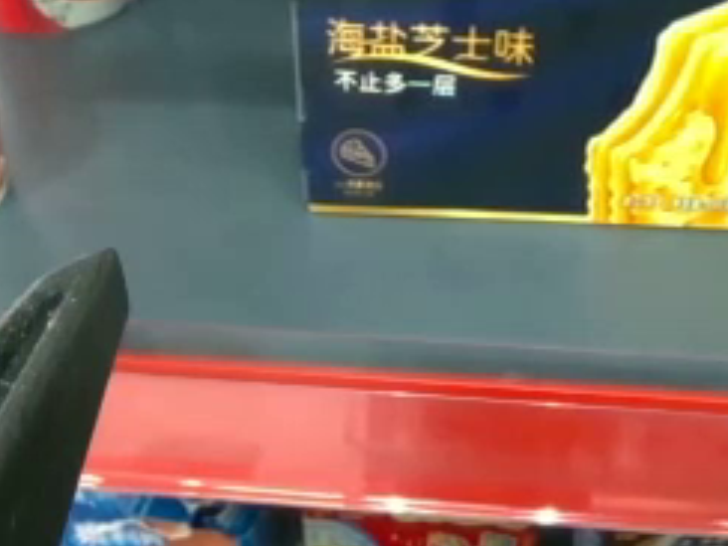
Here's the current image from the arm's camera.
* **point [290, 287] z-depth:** 0.270 m.
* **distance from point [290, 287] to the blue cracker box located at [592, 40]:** 0.105 m.
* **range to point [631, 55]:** 0.261 m.
